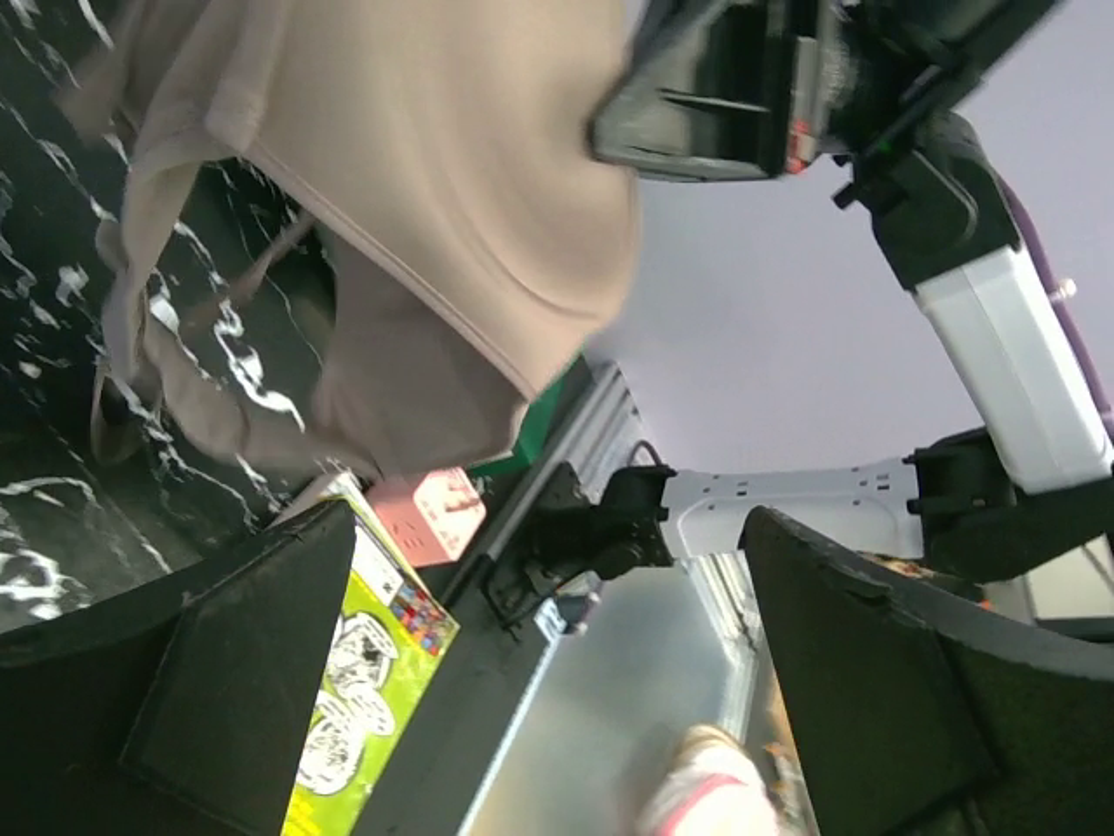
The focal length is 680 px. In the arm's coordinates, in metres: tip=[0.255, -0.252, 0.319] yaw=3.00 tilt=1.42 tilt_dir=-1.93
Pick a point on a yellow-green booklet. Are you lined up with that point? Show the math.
Yellow-green booklet: pixel (392, 636)
Where the gripper would land, going straight down: (13, 623)
Gap right in the image ≈ 0.190 m
Gap up in the image ≈ 0.015 m
Image right, in the arm's axes = (cos(yaw), sin(yaw)) = (cos(3.00), sin(3.00)) = (-0.990, 0.141)
Image up, in the arm's axes = (-sin(yaw), cos(yaw)) = (-0.141, -0.990)
Move = gap right · image right + gap up · image up = 0.190 · (-0.990, 0.141) + 0.015 · (-0.141, -0.990) = (-0.190, 0.012) m
Target = tip + move = (0.255, -0.252) + (-0.190, 0.012) = (0.065, -0.240) m
Length of the move = √((-0.190)² + 0.012²) = 0.190 m
Lined up (within 0.02 m)? 0.190 ≥ 0.02, so no
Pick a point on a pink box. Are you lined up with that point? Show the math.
Pink box: pixel (430, 514)
Where the gripper would land, going straight down: (13, 623)
Gap right in the image ≈ 0.199 m
Gap up in the image ≈ 0.096 m
Image right, in the arm's axes = (cos(yaw), sin(yaw)) = (cos(3.00), sin(3.00)) = (-0.990, 0.141)
Image up, in the arm's axes = (-sin(yaw), cos(yaw)) = (-0.141, -0.990)
Move = gap right · image right + gap up · image up = 0.199 · (-0.990, 0.141) + 0.096 · (-0.141, -0.990) = (-0.211, -0.067) m
Target = tip + move = (0.255, -0.252) + (-0.211, -0.067) = (0.044, -0.319) m
Length of the move = √((-0.211)² + (-0.067)²) = 0.221 m
Lined up (within 0.02 m)? 0.221 ≥ 0.02, so no
